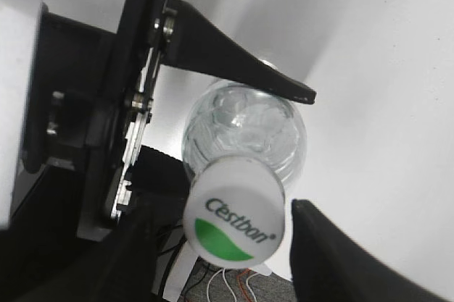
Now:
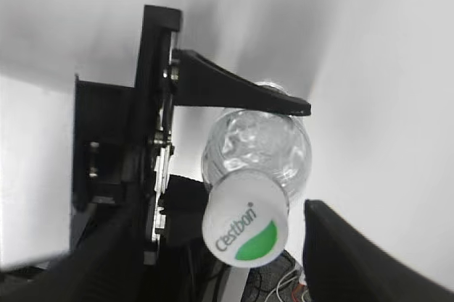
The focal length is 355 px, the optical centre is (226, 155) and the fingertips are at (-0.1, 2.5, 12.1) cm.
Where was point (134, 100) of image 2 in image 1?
[114, 50]
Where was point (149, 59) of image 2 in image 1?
[139, 3]
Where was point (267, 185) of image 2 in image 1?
[262, 177]
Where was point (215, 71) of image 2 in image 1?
[217, 32]
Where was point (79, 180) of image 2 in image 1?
[33, 136]
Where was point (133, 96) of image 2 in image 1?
[114, 45]
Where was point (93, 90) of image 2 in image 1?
[65, 30]
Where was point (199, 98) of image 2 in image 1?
[193, 62]
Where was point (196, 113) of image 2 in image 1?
[181, 78]
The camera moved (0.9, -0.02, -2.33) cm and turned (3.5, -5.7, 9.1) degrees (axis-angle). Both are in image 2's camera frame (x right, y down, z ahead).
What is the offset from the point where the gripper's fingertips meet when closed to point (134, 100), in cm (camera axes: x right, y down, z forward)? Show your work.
In image 1: (114, 50)
Lens distortion: small
With the camera's turn undone = (114, 50) rotated by (-3.5, 5.7, -9.1) degrees = (140, 91)
Parallax in y = 91 - 100 = -9 px, too small to triangulate
Depth by eye ~ 16.5 cm
Right of the camera = (x - centre x) * depth / focal length = (134 - 226) * 16.5 / 355 = -4.3 cm
Down from the camera = (y - centre y) * depth / focal length = (100 - 155) * 16.5 / 355 = -2.6 cm
From the fingertips = (right, down, depth) - fingertips = (-4.3, -2.6, 16.5) - (-0.1, 2.5, 12.1) = (-4.2, -5.1, 4.4) cm
Would the fingertips close on that exact spot? no
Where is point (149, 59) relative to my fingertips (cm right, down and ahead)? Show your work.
In image 1: (139, 3)
Lens distortion: small
With the camera's turn undone = (139, 3) rotated by (-3.5, 5.7, -9.1) degrees = (157, 43)
Parallax in y = 43 - 59 = -16 px
Pixels from centre = 43 - 155 = -112 px
Depth = (focal length * move down - pixels from centre * move ahead) / parallax = (355 * (-0.02) - (-112) * (-2.33)) / (-16) = (-7.1 - 260.96) / (-16) = -268.06 / (-16) = 16.8 cm
Right of the camera = (x - centre x) * depth / focal length = (149 - 226) * 16.8 / 355 = -3.6 cm
Down from the camera = (y - centre y) * depth / focal length = (59 - 155) * 16.8 / 355 = -4.5 cm
From the fingertips = (right, down, depth) - fingertips = (-3.6, -4.5, 16.8) - (-0.1, 2.5, 12.1) = (-3.5, -7.0, 4.7) cm
Would the fingertips close on that exact spot? no
